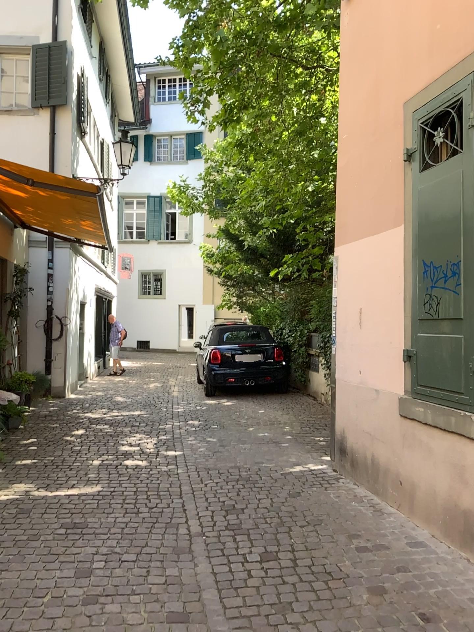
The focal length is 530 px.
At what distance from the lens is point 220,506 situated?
4.09 metres

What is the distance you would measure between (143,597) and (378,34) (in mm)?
4577

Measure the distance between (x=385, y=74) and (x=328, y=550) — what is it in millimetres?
3651

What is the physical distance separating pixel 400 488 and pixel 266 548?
120cm

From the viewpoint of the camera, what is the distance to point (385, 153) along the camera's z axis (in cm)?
429

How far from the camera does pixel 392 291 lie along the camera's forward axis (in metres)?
4.13

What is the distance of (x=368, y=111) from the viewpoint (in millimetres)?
4609

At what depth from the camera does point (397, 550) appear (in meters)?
3.28

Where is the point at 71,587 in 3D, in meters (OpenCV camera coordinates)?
(-0.88, 1.45, 2.80)

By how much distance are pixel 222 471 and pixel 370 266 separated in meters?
2.32

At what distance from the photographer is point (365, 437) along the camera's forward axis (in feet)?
14.9

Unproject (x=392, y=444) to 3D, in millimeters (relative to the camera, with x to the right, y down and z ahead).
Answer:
(1199, 1011, 4094)

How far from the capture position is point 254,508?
4.04 m

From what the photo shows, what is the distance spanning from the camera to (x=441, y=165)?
3521 mm

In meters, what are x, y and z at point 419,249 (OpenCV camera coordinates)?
(1.27, -0.45, 3.69)

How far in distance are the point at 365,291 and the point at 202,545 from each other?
2.49m

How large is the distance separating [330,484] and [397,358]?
52.9 inches

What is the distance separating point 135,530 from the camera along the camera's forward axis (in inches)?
141
